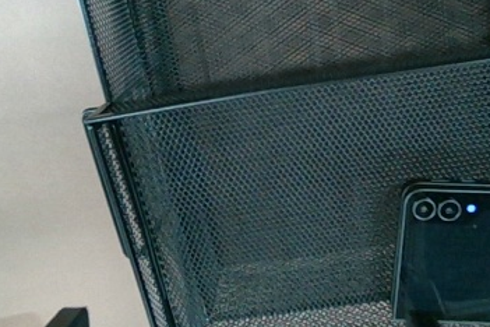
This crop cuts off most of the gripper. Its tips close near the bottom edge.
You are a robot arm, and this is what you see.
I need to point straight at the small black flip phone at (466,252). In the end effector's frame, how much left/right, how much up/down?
right by 10.8 cm, then down by 2.2 cm

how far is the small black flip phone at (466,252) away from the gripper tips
16.6 cm

